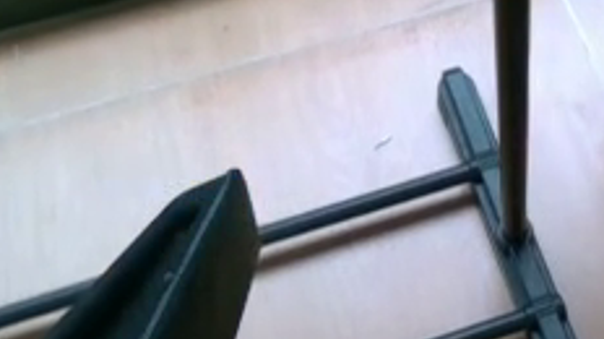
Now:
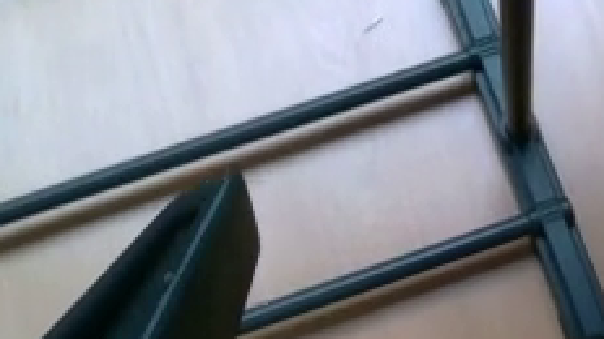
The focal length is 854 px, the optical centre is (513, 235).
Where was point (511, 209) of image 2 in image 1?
[507, 307]
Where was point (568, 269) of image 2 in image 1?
out of view
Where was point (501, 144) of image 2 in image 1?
[498, 248]
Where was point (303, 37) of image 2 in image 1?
[318, 154]
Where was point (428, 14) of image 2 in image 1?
[433, 133]
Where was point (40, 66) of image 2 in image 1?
[76, 177]
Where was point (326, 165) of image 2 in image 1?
[336, 267]
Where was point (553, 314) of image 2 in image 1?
out of view
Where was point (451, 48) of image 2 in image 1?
[453, 161]
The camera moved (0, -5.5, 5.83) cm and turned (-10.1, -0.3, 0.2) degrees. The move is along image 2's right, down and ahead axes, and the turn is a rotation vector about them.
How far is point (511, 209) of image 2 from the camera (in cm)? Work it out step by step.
Same point in image 1: (507, 307)
Lens distortion: small
Corrected for the turn = (507, 307) rotated by (10.1, 0.3, -0.2) degrees = (511, 156)
Parallax in y = 156 − 209 = -53 px
Pixels from centre = 156 − 235 = -79 px
Depth = (focal length × move down − pixels from centre × move ahead) / parallax = (854 × (-5.5) − (-79) × 5.83) / (-53) = (-4697 − (-460.57)) / (-53) = -4236.43 / (-53) = 79.9 cm
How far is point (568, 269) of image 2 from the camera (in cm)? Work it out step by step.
Same point in image 1: out of view, so can't triangulate
Estimated depth ≈ 76.5 cm
